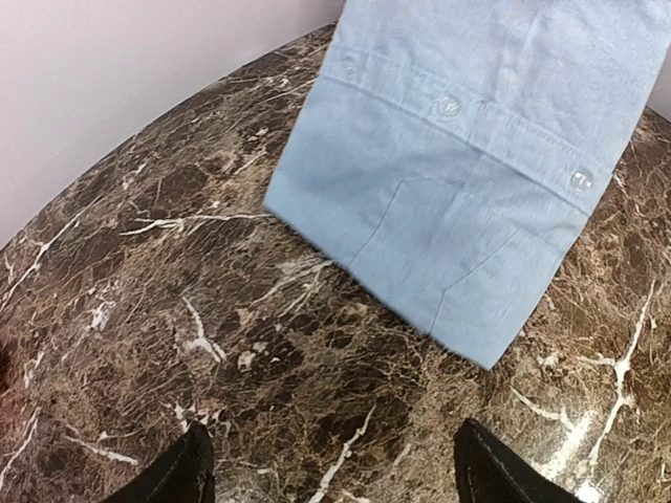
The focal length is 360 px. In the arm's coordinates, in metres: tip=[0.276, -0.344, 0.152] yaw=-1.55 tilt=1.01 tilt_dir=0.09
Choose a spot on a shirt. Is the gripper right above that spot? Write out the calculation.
Shirt: pixel (462, 131)
Spot straight below the gripper: (356, 454)
Offset right in the picture ≈ 0.077 m
Offset up in the picture ≈ 0.163 m
Picture right, in the arm's axes = (cos(yaw), sin(yaw)) = (cos(-1.55), sin(-1.55)) = (0.021, -1.000)
Picture up, in the arm's axes = (-sin(yaw), cos(yaw)) = (1.000, 0.021)
Move = offset right · picture right + offset up · picture up = 0.077 · (0.021, -1.000) + 0.163 · (1.000, 0.021) = (0.165, -0.074) m
New position = tip + move = (0.276, -0.344) + (0.165, -0.074) = (0.441, -0.418) m
Distance to move = √(0.165² + (-0.074)²) = 0.181 m
Lined up (within 0.02 m)? 0.181 ≥ 0.02, so no
